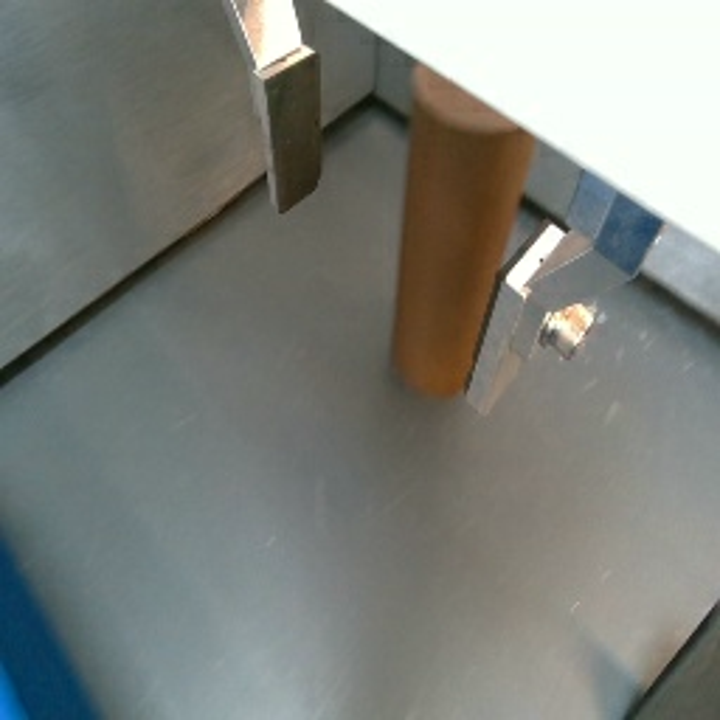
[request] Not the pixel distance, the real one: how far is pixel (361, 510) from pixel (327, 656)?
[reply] about 1.7 inches
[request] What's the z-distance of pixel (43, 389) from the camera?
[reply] about 8.0 inches
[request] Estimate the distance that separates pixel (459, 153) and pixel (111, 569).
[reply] about 6.5 inches
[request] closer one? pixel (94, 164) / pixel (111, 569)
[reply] pixel (111, 569)
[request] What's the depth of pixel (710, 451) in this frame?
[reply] about 7.4 inches
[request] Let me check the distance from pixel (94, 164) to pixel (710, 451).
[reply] about 11.8 inches
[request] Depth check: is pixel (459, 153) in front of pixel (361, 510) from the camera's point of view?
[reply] yep
